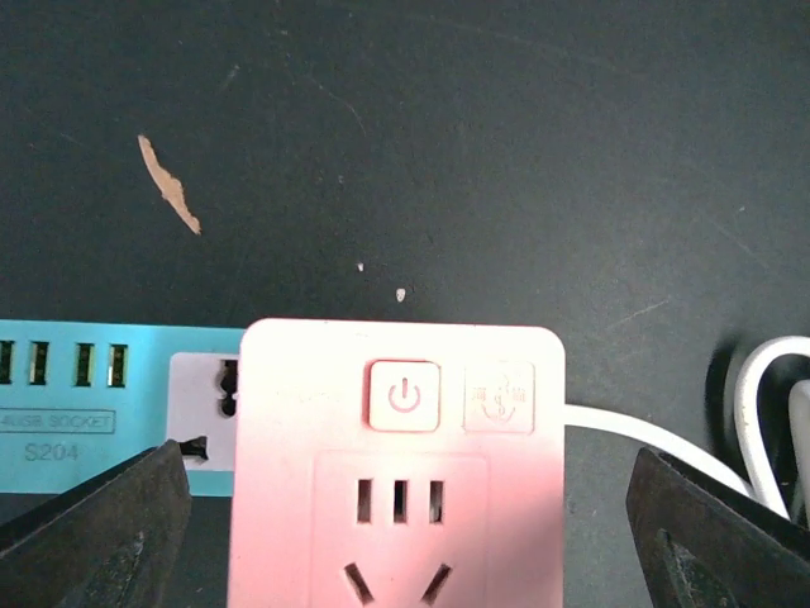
> answer left or right: which way must the teal power strip move to be horizontally centred in the image?
Right
> Is the teal power strip farther from the camera than the pink socket block at (400,443)? Answer farther if so, closer if not.
Farther
> To bring the teal power strip to the pink socket block at (400,443), is the motion to the right or to the left in the image?
Right
